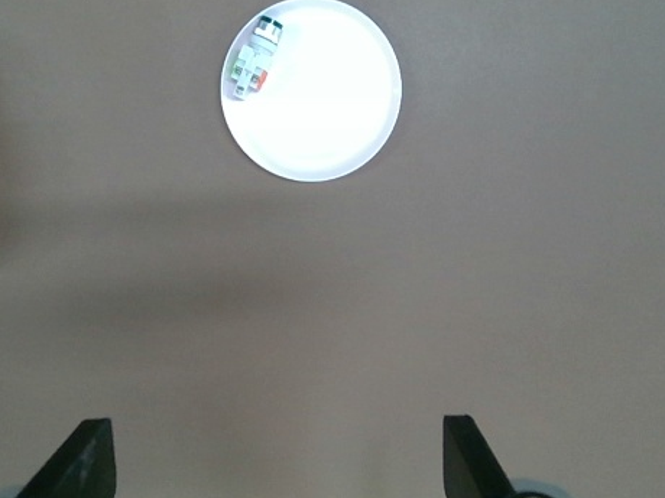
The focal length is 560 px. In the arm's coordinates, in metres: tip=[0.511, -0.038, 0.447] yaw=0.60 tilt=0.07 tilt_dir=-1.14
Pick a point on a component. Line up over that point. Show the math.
Component: at (253, 59)
Spot straight below the gripper: (306, 202)
Gap right in the image ≈ -0.048 m
Gap up in the image ≈ 0.147 m
Image right, in the arm's axes = (cos(yaw), sin(yaw)) = (cos(0.60), sin(0.60)) = (0.825, 0.565)
Image up, in the arm's axes = (-sin(yaw), cos(yaw)) = (-0.565, 0.825)
Move = gap right × image right + gap up × image up = -0.048 × (0.825, 0.565) + 0.147 × (-0.565, 0.825) = (-0.123, 0.094) m
Target = tip + move = (0.511, -0.038) + (-0.123, 0.094) = (0.388, 0.056) m
Distance to move = √((-0.123)² + 0.094²) = 0.155 m
Lined up before the move (within 0.02 m)? 0.155 ≥ 0.02, so no
